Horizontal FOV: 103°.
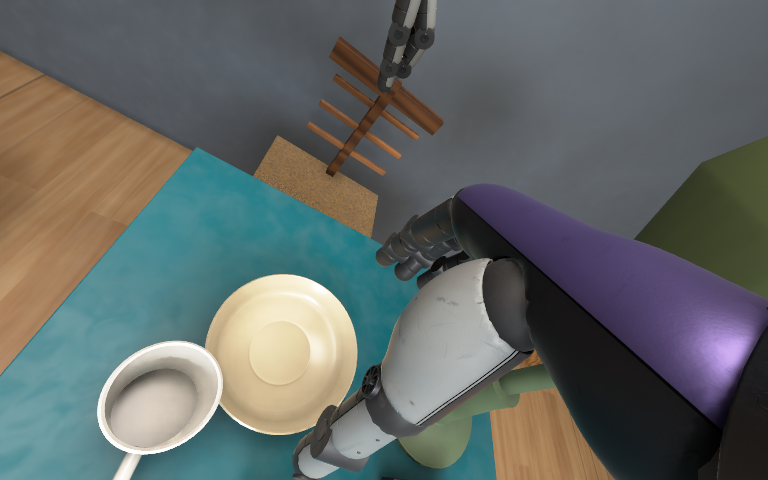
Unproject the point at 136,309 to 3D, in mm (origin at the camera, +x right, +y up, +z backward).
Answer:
(-291, -82, -359)

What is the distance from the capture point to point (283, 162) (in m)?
0.994

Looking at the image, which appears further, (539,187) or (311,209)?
(539,187)

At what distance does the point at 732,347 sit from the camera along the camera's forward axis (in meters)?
0.066

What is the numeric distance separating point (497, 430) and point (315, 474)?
1792mm

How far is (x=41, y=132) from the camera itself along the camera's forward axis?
1061mm

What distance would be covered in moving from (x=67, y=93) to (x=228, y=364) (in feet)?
4.876

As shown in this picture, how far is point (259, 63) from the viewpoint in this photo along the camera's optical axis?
1.049 metres

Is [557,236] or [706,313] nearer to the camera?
[706,313]

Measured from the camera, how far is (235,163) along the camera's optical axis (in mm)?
1398

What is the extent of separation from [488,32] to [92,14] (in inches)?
49.63

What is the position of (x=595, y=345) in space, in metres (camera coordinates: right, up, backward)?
(0.057, -0.029, -0.083)

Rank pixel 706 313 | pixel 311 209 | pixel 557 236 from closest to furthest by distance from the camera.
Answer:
1. pixel 706 313
2. pixel 557 236
3. pixel 311 209

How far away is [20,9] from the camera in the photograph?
3.266 feet

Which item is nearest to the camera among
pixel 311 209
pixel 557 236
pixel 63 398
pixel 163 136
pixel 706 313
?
pixel 706 313

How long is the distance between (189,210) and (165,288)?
4.88 inches

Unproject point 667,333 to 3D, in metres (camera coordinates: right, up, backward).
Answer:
(0.067, -0.022, -0.072)

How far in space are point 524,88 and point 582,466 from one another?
2231mm

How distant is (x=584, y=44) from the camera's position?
911mm

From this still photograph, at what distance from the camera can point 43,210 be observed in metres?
0.962

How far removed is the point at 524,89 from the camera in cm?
102.5

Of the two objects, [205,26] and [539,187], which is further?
[539,187]

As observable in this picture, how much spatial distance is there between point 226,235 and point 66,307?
18.9cm
